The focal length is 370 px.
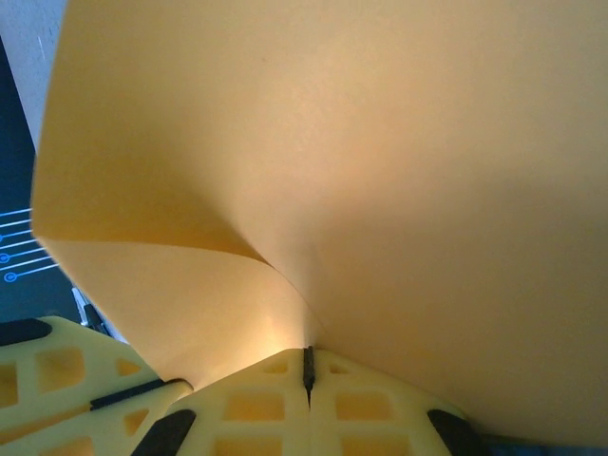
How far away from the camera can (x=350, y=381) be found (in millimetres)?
73

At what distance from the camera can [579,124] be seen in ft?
0.134

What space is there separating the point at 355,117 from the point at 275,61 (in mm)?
21

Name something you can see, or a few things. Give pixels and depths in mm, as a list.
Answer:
- paper [380, 171]: 61 mm

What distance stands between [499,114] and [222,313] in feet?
0.250

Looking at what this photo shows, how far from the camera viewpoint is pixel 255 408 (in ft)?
0.226

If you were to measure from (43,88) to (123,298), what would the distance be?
1.185 ft

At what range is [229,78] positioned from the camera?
3.06 inches

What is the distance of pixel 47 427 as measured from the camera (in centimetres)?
8.0

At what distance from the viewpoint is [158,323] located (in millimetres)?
90

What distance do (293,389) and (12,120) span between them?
720 mm

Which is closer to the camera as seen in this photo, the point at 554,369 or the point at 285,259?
the point at 554,369

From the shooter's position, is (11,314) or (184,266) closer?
(184,266)

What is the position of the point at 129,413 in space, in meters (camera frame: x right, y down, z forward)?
(-0.042, 0.043, 0.087)

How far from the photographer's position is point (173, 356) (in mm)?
94

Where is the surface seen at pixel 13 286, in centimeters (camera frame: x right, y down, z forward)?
(-51.3, 9.6, 64.6)

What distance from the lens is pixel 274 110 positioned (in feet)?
0.244

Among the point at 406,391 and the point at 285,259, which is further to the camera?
the point at 285,259
